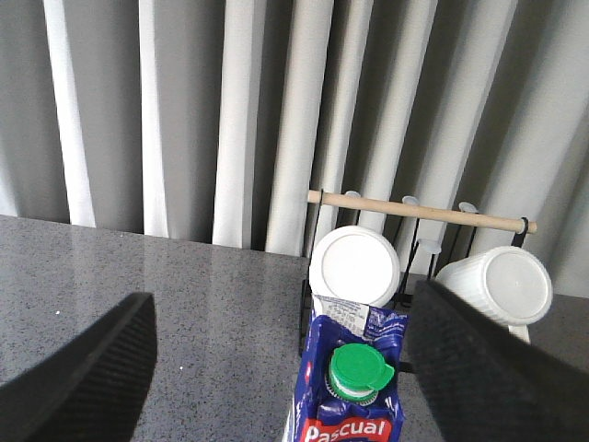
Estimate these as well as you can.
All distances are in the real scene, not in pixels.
Quick check: how far is the point at (x=60, y=403) from the point at (x=4, y=133)? 28.5 inches
Of the two, the point at (x=180, y=96) and the point at (x=523, y=401), which one is farther back? the point at (x=180, y=96)
Quick one: depth of the point at (x=4, y=133)? 26.1 inches
50 inches: is the point at (x=142, y=198) farther than that from the camera? nope
Find the depth of the point at (x=415, y=405). 18.6 inches
Which is nearer to the camera, would you say: the point at (x=298, y=407) or the point at (x=60, y=403)? the point at (x=60, y=403)
